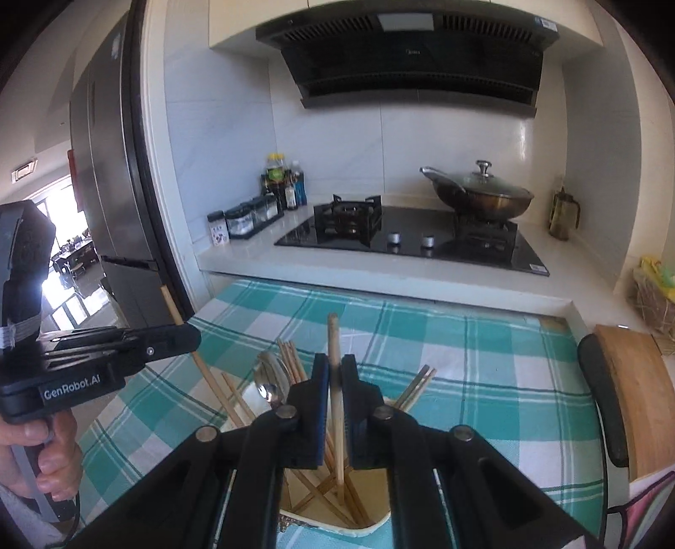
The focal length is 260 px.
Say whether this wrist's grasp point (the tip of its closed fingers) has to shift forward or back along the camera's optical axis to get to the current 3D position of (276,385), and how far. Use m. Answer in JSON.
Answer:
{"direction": "forward", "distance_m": 0.088}

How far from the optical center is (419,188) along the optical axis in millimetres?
934

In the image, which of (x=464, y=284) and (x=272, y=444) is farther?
(x=464, y=284)

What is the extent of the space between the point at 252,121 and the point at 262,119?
68 mm

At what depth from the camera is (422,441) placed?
63mm

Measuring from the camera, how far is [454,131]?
0.76 m

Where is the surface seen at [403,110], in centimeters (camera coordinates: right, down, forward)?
(26.8, -69.1, 78.3)

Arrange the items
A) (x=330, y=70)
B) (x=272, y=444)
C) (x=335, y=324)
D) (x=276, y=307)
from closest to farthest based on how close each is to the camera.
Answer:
1. (x=272, y=444)
2. (x=335, y=324)
3. (x=276, y=307)
4. (x=330, y=70)

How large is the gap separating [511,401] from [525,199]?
0.51m

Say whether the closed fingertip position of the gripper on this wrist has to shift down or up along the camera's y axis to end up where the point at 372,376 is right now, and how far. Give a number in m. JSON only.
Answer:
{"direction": "down", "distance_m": 0.097}

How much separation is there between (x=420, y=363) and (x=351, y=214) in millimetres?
518

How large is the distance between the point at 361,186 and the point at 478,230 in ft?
1.81

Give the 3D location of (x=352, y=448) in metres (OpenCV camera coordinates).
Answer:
(0.006, 0.047, 0.068)

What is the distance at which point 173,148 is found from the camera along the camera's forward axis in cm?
55.5

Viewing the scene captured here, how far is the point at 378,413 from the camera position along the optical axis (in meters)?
0.08

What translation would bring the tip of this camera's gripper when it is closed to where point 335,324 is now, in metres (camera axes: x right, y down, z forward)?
(0.000, -0.018, 0.014)

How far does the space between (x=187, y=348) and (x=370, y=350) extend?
13.33 inches

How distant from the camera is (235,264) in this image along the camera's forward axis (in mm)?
688

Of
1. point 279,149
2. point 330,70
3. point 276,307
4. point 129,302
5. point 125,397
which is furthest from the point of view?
point 129,302

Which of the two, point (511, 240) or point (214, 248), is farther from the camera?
point (214, 248)

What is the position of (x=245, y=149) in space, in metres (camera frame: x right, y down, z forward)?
(-0.338, -0.548, 0.849)

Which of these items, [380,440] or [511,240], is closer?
[380,440]

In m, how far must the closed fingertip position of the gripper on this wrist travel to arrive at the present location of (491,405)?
0.33

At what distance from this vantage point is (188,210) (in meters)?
0.67

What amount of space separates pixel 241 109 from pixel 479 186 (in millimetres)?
866

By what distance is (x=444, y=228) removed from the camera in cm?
73.2

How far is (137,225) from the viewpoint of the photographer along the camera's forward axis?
698mm
